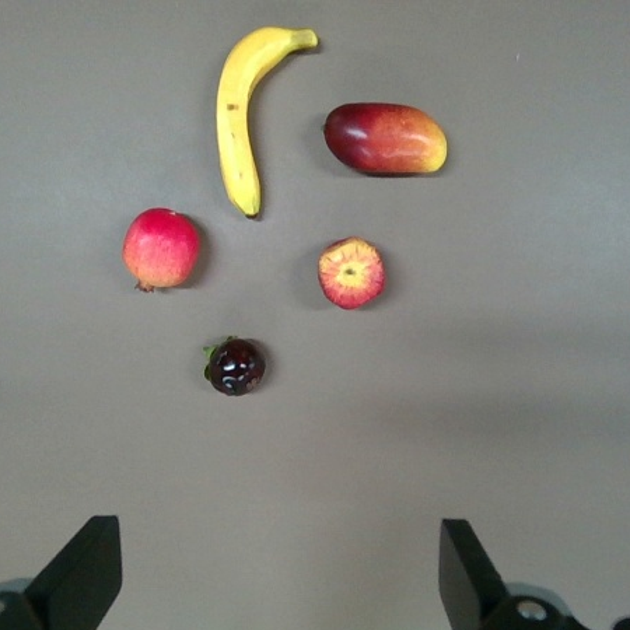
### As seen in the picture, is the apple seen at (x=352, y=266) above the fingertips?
yes

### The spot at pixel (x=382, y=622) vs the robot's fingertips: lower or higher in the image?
lower

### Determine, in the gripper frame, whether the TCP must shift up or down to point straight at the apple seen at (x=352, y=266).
up

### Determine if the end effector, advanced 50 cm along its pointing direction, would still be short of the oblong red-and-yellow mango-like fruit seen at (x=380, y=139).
no

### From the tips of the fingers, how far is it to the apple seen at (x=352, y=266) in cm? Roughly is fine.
roughly 39 cm

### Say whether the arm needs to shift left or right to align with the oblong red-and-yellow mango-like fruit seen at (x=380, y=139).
right

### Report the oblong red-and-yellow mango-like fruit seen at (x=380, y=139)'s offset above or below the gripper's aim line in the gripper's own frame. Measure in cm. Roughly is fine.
22 cm up

